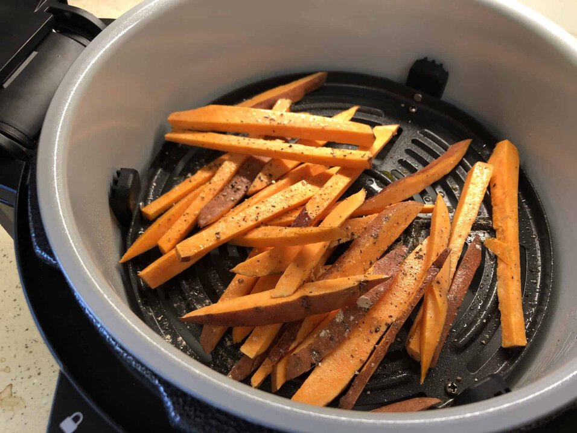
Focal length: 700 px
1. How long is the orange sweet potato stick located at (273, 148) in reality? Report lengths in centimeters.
11.0
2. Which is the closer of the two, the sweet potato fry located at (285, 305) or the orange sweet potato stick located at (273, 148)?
sweet potato fry
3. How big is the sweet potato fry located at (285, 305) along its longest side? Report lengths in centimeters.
9.3
